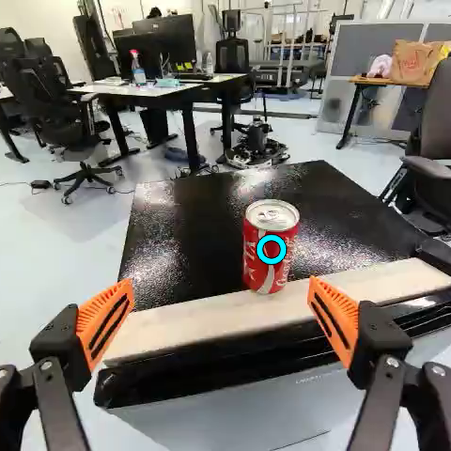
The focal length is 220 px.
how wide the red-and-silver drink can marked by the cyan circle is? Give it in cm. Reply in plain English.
I'd estimate 5.3 centimetres.
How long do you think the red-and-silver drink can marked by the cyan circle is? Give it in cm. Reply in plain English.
Around 10.9 centimetres, longest side.
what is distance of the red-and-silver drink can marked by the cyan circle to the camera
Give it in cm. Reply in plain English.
The camera is 22.7 centimetres from the red-and-silver drink can marked by the cyan circle.
